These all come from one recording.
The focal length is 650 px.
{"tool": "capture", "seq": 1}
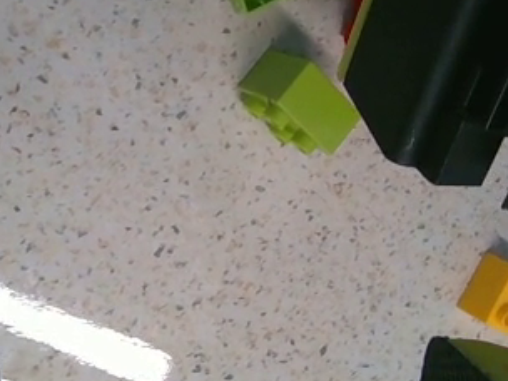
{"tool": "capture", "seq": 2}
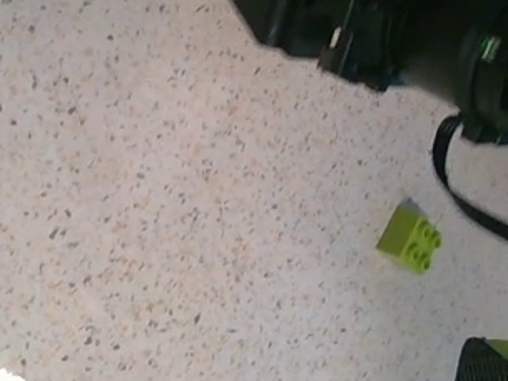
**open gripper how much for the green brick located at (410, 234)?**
Maybe 1.5 inches.

